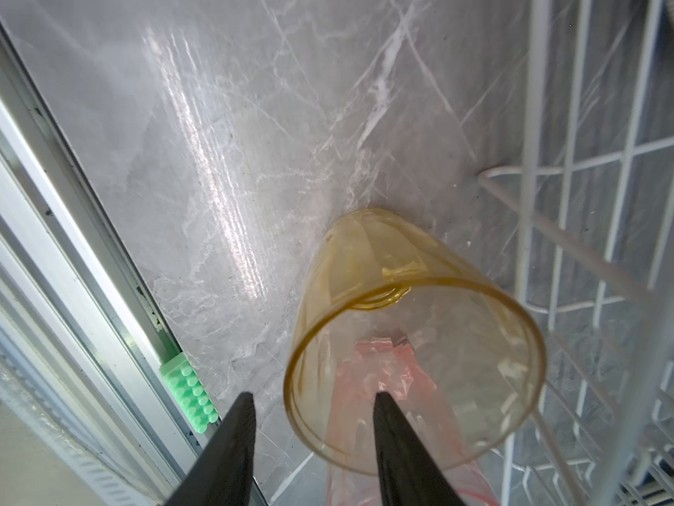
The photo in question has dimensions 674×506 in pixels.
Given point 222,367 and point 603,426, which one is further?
point 603,426

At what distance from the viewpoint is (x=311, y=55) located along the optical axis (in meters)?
0.129

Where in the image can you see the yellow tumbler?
[362,250]

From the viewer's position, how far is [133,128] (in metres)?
0.136

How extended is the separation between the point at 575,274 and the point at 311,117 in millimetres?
187

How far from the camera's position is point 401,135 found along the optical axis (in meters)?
0.147

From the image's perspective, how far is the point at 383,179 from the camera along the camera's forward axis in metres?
0.156

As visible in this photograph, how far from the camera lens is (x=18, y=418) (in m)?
0.213

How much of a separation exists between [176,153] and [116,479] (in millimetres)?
293

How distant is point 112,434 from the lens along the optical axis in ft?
0.752

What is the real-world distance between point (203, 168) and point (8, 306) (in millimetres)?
164

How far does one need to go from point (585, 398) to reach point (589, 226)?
0.484 ft

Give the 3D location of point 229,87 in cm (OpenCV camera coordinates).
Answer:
(-5.2, -7.5, 13.1)

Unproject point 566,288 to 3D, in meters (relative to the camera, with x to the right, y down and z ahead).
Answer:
(0.148, 0.021, 0.194)

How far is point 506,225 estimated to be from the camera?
17.2 cm

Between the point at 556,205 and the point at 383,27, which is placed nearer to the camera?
the point at 383,27

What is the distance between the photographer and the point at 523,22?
130 millimetres

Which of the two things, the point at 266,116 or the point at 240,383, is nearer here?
the point at 266,116
